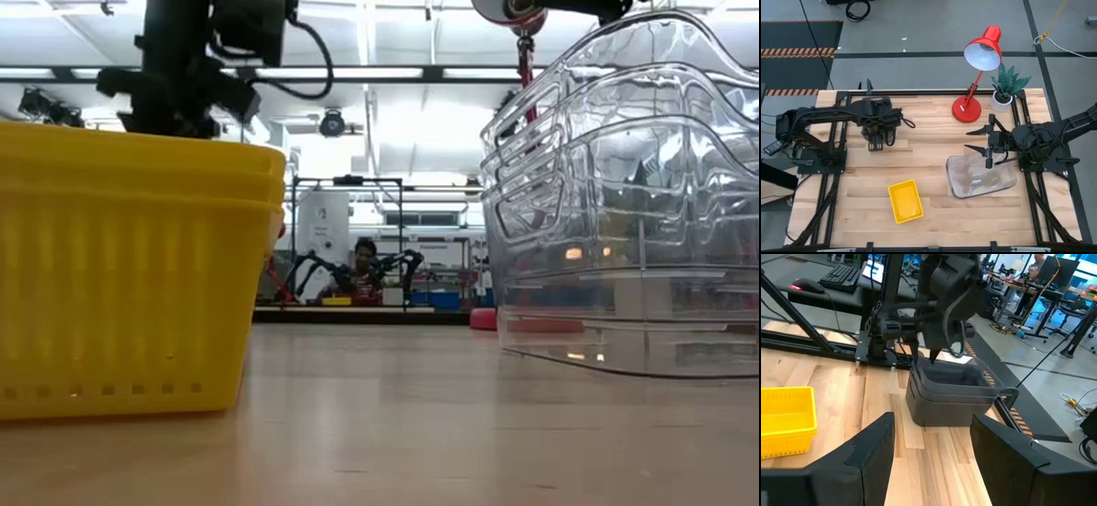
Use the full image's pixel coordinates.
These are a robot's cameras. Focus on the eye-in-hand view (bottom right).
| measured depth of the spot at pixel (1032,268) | 4.1 metres |
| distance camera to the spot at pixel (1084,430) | 2.3 metres |
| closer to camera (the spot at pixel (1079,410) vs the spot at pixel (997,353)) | The spot at pixel (1079,410) |
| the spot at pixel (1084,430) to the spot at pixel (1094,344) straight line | 3.8 metres |
